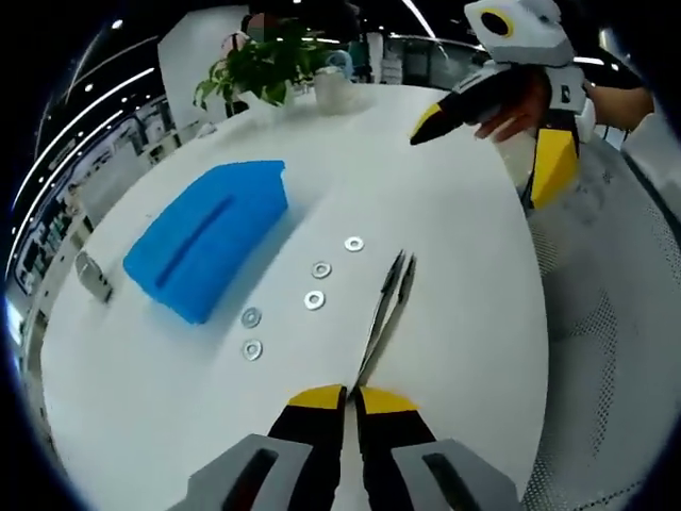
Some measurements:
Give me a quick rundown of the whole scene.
A gripper with yellow-tipped jaws is holding metal tweezers over a white table, with five washers and a blue box in front of it. A leafy plant sits at the far edge of the table, and a second gripper with a person's hand by it is at the upper right. The background looks like a large indoor space with strip lights on a dark ceiling.
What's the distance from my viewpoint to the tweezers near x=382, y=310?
about 16.1 centimetres
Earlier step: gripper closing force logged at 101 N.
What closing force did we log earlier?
101 N
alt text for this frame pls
A robot gripper holds tweezers over a white table with metal washers and a blue box on it.
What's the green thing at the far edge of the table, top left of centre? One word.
Plant
